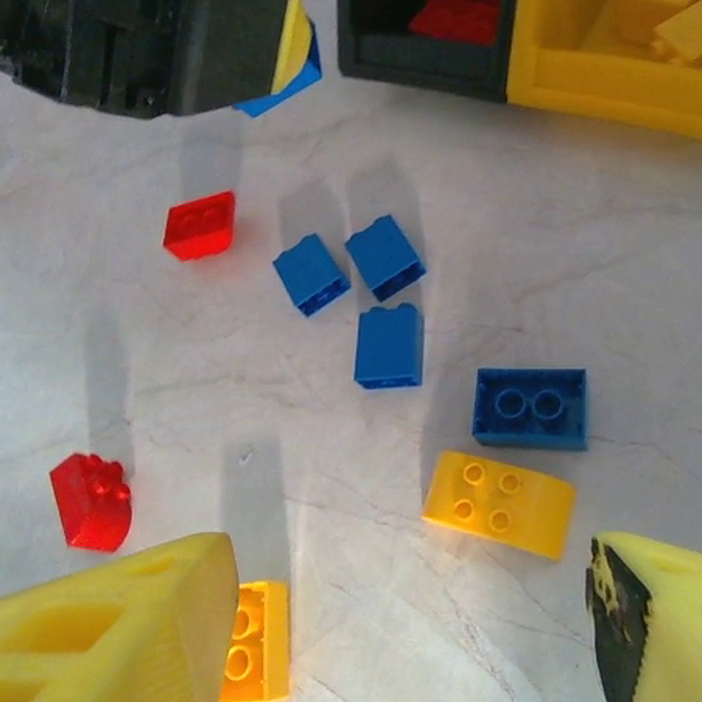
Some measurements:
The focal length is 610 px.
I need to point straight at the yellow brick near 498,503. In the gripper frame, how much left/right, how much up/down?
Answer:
4 cm to the right, 10 cm down
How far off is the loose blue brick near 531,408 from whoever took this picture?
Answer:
27 cm
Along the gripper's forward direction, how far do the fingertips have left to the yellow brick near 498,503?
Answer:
13 cm
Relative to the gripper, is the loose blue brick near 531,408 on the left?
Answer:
No
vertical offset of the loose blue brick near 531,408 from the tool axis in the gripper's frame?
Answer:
8 cm down
